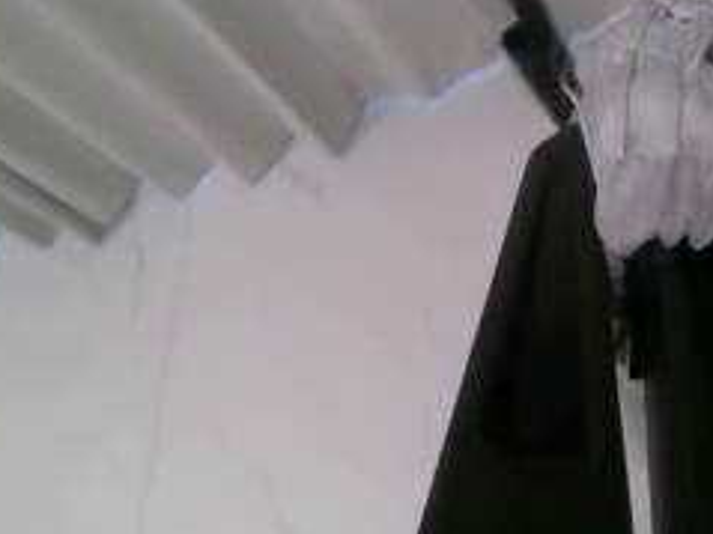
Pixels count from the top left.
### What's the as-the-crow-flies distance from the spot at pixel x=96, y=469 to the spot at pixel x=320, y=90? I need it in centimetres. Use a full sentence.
Taking depth into account, the spot at pixel x=96, y=469 and the spot at pixel x=320, y=90 are 71.5 centimetres apart.

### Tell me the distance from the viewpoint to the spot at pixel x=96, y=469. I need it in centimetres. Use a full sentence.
The estimated depth of the spot at pixel x=96, y=469 from the camera is 168.6 centimetres.

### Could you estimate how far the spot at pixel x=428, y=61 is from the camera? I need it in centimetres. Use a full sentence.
The estimated depth of the spot at pixel x=428, y=61 from the camera is 162.0 centimetres.

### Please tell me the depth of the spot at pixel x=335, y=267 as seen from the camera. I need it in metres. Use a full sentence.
The range from the camera to the spot at pixel x=335, y=267 is 1.622 metres.

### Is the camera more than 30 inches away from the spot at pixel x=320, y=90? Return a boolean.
true

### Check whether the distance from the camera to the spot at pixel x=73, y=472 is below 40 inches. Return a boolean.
false

